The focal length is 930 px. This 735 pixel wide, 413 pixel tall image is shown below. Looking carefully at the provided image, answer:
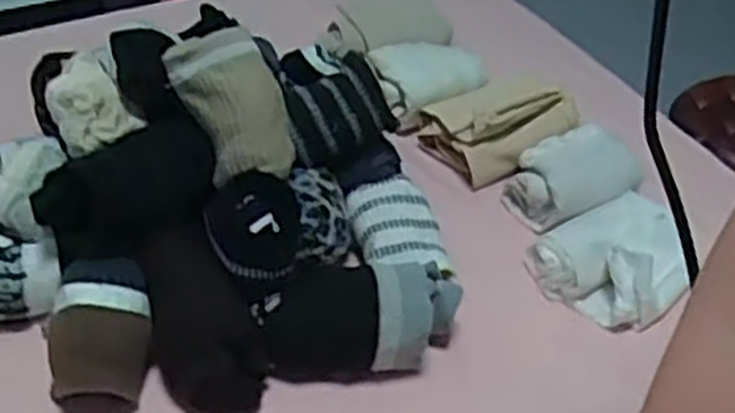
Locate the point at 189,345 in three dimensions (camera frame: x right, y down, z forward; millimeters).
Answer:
(-104, 81, 550)

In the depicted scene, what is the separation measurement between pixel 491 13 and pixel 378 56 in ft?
0.781

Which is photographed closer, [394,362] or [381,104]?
[394,362]

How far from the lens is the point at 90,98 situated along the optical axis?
614 millimetres

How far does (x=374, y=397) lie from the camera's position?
0.571 m

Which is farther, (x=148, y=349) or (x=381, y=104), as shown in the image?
(x=381, y=104)

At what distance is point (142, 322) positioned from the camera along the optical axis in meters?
0.542

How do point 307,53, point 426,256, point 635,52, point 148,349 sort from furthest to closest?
1. point 635,52
2. point 307,53
3. point 426,256
4. point 148,349

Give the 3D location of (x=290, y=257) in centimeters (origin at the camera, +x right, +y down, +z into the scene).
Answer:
(-4.7, 3.1, 57.5)

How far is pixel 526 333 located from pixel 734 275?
0.332 metres

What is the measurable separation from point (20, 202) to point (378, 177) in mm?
232

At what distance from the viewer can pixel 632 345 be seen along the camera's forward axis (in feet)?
1.967

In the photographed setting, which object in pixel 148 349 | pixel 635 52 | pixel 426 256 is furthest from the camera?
pixel 635 52

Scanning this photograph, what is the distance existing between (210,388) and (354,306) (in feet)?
0.321

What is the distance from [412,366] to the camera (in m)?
0.570

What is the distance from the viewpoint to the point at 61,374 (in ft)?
1.761

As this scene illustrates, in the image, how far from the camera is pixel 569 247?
0.626 metres

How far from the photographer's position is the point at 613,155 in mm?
679

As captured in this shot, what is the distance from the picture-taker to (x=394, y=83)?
2.422 feet

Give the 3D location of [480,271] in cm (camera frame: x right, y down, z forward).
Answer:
(8.0, 4.6, 66.5)

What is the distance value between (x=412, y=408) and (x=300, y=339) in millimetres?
81

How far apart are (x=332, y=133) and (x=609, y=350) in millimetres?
227

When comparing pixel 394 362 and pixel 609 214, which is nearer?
pixel 394 362
